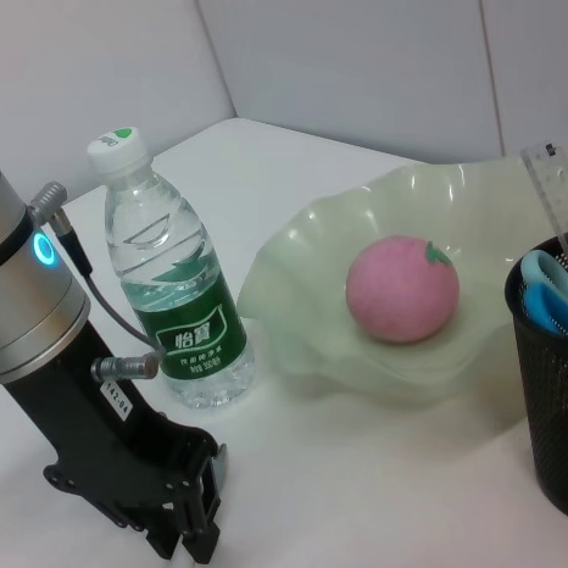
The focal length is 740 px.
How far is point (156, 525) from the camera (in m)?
0.351
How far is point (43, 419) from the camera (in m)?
0.309
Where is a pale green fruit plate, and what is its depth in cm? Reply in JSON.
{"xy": [302, 317], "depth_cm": 46.9}
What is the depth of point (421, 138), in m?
0.635
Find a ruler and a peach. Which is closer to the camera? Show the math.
Ruler: pixel (552, 183), depth ≈ 30.1 cm
Peach: pixel (402, 291), depth ≈ 41.9 cm
Depths: 30.1 < 41.9
Closer to the camera: ruler
